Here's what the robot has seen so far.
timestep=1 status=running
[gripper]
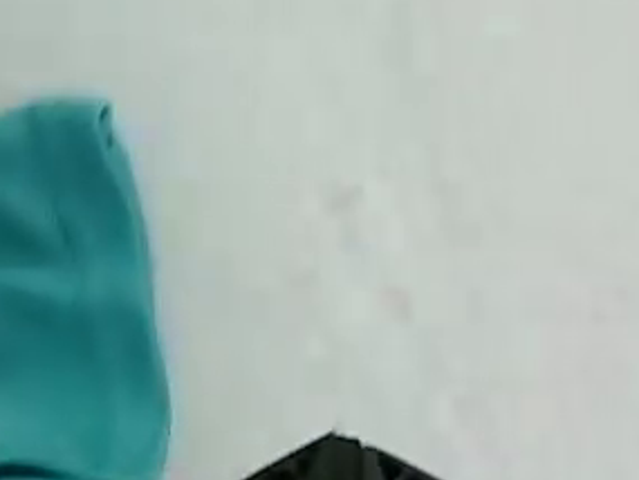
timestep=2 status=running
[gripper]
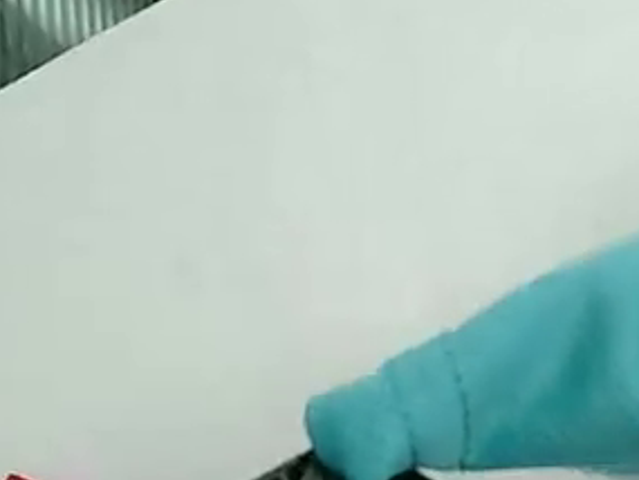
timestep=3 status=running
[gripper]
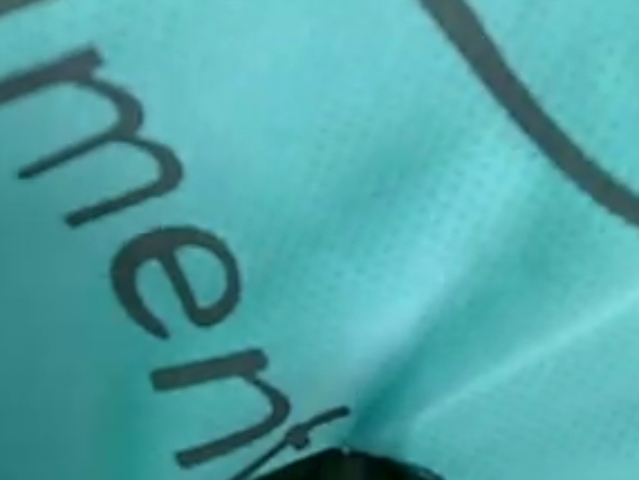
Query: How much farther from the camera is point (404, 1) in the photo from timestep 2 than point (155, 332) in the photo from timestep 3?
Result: 362 millimeters
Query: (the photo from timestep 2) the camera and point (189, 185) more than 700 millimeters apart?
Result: no
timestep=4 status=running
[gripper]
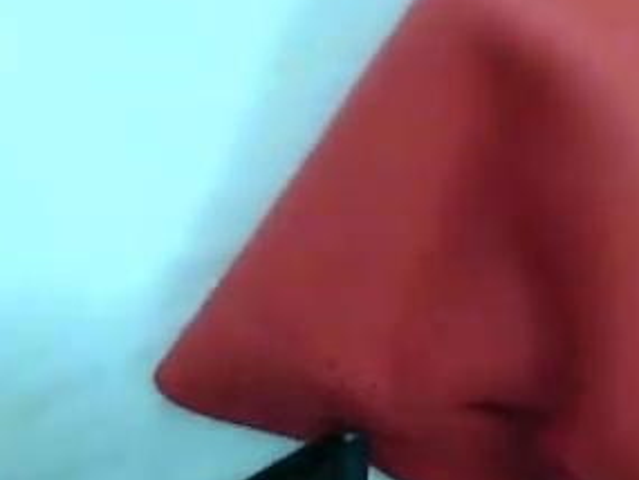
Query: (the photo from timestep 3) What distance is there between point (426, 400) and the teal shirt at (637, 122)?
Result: 43 millimeters
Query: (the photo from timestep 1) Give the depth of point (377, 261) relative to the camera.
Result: 231 millimeters
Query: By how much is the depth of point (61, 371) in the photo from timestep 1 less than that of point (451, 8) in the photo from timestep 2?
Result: 228 millimeters
